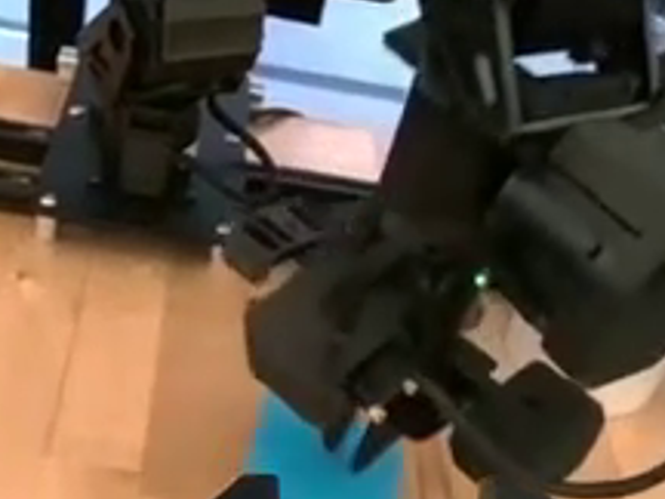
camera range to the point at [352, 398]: 383 millimeters
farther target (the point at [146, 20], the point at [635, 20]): the point at [146, 20]
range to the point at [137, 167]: 603 millimeters
